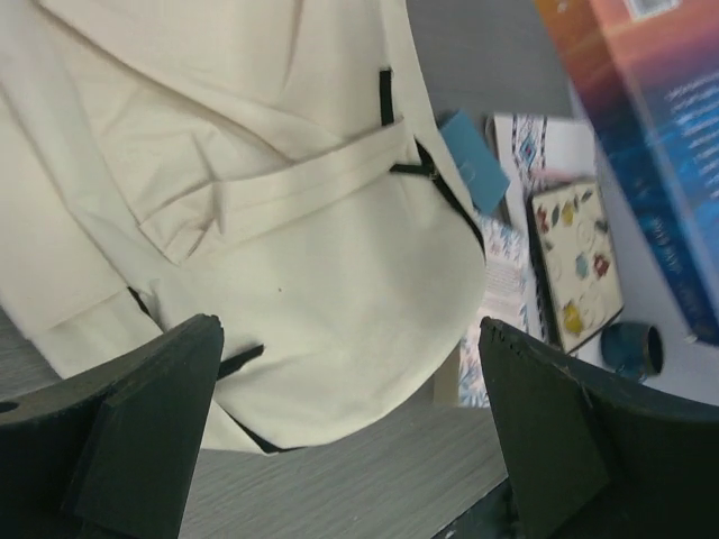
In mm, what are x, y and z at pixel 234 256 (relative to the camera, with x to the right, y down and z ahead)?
(-86, -10, 299)

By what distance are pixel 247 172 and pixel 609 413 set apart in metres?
0.266

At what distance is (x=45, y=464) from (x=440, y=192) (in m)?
0.396

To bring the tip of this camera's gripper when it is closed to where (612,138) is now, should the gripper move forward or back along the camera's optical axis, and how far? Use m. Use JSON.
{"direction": "forward", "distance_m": 0.063}

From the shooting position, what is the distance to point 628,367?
24.68 inches

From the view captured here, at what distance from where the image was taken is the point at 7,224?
0.217 m

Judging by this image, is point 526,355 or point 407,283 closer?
point 526,355

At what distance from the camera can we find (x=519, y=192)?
0.545m

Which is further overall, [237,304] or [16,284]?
[237,304]

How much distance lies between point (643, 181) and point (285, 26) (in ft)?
0.801

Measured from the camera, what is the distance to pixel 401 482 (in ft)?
1.269

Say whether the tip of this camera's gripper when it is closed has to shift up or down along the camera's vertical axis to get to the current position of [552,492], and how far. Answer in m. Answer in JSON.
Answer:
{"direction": "down", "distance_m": 0.030}

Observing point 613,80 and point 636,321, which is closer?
point 613,80

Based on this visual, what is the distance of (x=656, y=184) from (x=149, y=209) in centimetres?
27.4

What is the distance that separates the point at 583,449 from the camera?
0.271 feet

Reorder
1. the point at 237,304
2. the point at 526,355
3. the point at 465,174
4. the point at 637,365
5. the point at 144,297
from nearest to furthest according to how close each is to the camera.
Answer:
the point at 526,355
the point at 144,297
the point at 237,304
the point at 465,174
the point at 637,365

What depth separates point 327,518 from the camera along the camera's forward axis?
13.27 inches

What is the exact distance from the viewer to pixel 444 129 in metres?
0.456

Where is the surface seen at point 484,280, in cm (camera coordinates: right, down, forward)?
(11.1, 0.7, 39.6)

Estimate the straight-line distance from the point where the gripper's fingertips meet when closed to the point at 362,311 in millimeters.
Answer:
209

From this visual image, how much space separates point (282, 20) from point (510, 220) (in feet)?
1.130

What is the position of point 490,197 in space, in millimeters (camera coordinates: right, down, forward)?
(141, -81, 479)

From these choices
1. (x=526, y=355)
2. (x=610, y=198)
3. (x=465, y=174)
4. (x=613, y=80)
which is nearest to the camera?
(x=526, y=355)

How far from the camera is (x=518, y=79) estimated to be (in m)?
0.593

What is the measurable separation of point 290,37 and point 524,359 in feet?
0.930

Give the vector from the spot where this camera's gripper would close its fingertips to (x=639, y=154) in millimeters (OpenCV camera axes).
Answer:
(136, -74, 58)

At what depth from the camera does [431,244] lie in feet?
1.322
